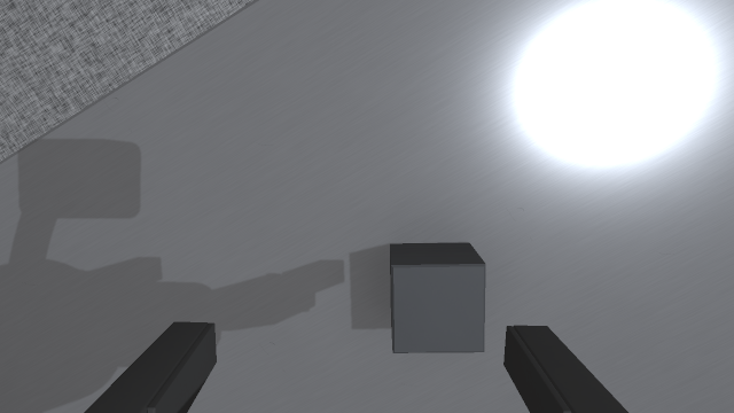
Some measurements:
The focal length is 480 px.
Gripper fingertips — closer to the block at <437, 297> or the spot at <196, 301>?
block at <437, 297>
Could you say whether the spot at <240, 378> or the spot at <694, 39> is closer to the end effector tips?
spot at <240, 378>
